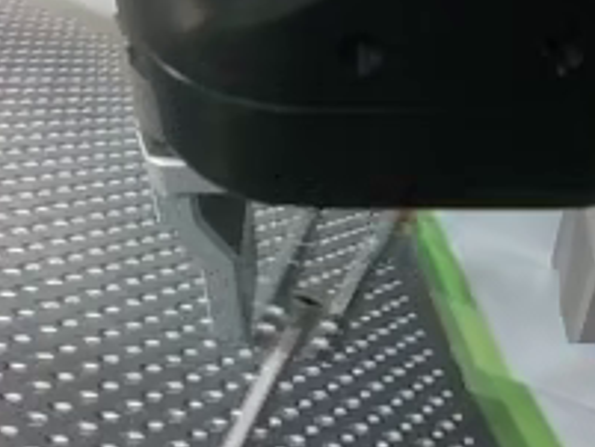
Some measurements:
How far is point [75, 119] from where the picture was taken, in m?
about 0.632 meters
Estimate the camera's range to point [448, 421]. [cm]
about 49.4 centimeters
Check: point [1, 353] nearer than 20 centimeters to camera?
no
